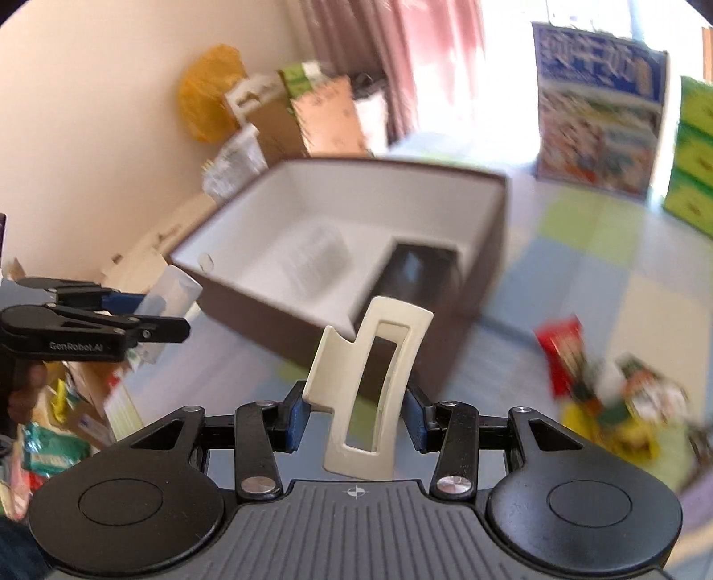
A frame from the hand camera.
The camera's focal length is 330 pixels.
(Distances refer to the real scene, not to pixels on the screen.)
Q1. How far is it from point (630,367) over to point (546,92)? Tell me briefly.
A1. 0.395 m or so.

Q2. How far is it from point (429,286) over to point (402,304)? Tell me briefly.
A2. 0.192 m or so.

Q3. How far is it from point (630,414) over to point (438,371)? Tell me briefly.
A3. 0.174 m or so.

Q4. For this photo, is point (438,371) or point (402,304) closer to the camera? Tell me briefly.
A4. Looks like point (402,304).

